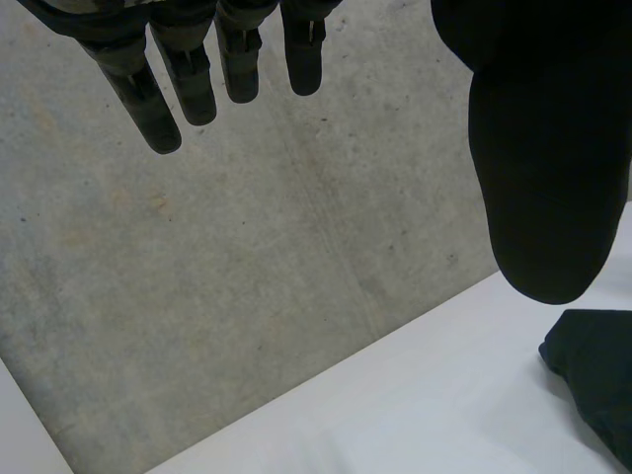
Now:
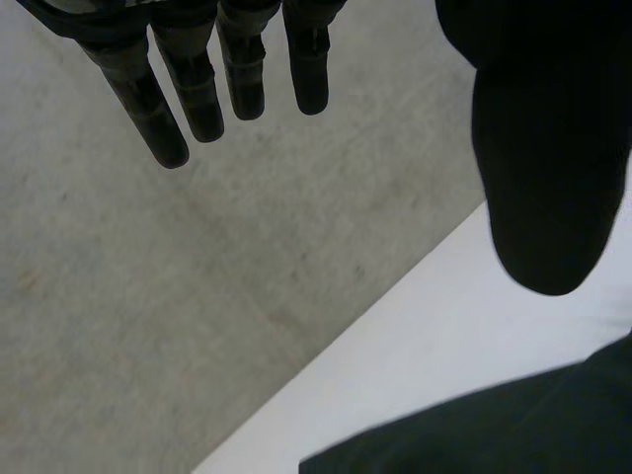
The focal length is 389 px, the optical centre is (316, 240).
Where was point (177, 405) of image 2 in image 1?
[263, 344]
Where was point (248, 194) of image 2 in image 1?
[365, 160]
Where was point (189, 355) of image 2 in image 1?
[281, 301]
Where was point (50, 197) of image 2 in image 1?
[190, 129]
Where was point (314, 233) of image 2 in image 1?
[418, 212]
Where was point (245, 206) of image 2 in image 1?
[359, 172]
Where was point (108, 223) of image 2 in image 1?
[234, 163]
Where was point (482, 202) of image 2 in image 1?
hidden
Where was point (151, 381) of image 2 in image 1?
[245, 317]
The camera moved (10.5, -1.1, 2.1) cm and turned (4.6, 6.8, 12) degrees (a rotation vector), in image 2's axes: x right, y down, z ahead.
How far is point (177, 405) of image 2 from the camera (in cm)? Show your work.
Same point in image 1: (263, 344)
Lens distortion: small
Without the rotation = (263, 344) rotated by (-4.6, -6.8, -12) degrees = (241, 395)
Parallax in x = 241 - 177 = 64 px
Pixels from centre = 241 - 316 = -75 px
Depth = (focal length * move right - pixels from centre * move ahead) / parallax = (389 * 10.5 - (-75) * 2.1) / 64 = (4084.5 - (-157.5)) / 64 = 4242 / 64 = 66.3 cm
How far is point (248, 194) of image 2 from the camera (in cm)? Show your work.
Same point in image 1: (365, 160)
Lens distortion: small
Without the rotation = (365, 160) rotated by (-4.6, -6.8, -12) degrees = (304, 189)
Parallax in x = 304 - 248 = 56 px
Pixels from centre = 304 - 316 = -12 px
Depth = (focal length * move right - pixels from centre * move ahead) / parallax = (389 * 10.5 - (-12) * 2.1) / 56 = (4084.5 - (-25.2)) / 56 = 4109.7 / 56 = 73.4 cm
